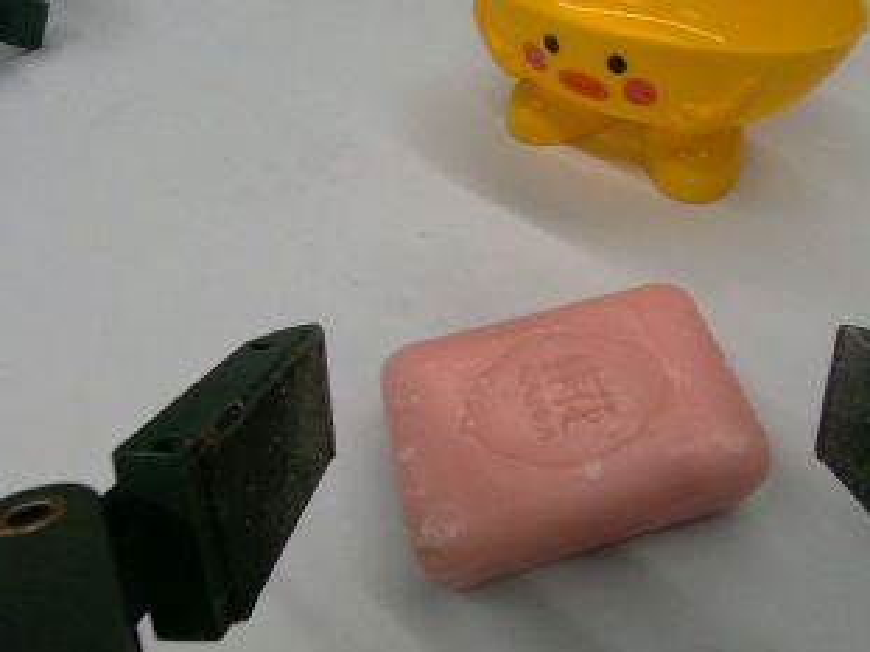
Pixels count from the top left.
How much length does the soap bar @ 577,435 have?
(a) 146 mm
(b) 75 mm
b
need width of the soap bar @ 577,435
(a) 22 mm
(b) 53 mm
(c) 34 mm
b
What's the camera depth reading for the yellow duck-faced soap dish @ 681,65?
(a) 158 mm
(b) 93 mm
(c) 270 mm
a
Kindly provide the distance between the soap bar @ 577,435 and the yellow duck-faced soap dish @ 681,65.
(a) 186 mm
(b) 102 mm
b
